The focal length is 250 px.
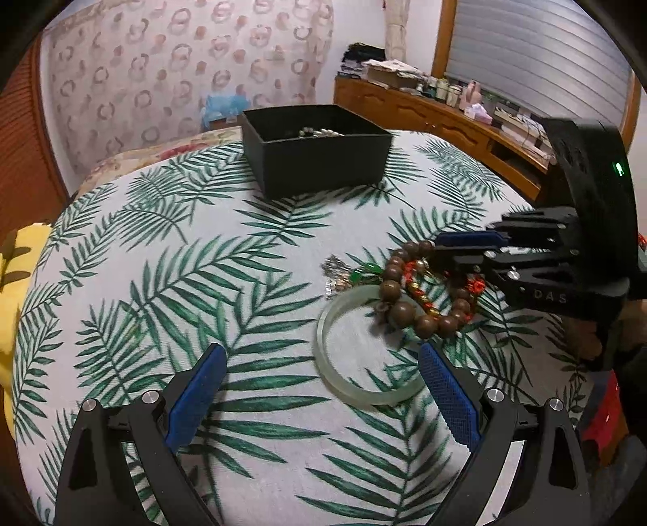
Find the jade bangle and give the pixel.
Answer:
(366, 395)

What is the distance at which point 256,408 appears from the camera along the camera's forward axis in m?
0.107

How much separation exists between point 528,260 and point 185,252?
0.761ft

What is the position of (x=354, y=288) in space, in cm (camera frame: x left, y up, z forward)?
(-2.0, -0.8, 15.5)

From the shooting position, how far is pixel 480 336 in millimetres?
142

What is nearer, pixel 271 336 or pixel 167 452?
pixel 167 452

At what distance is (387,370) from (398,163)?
0.268 meters

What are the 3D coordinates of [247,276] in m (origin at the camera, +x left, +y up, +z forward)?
(0.050, -0.001, 0.158)

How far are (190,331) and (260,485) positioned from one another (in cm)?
9.4

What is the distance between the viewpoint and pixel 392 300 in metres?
0.135

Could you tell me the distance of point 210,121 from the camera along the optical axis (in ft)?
4.751

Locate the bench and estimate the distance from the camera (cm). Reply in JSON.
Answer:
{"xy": [243, 251], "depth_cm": 17.2}

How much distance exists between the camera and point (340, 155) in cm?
20.4

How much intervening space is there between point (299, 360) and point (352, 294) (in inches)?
2.08

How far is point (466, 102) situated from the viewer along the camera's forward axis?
3.553 feet

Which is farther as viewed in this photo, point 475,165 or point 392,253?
point 475,165

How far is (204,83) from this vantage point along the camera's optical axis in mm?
1317

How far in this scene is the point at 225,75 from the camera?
1350 mm

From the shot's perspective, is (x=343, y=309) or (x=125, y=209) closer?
(x=343, y=309)
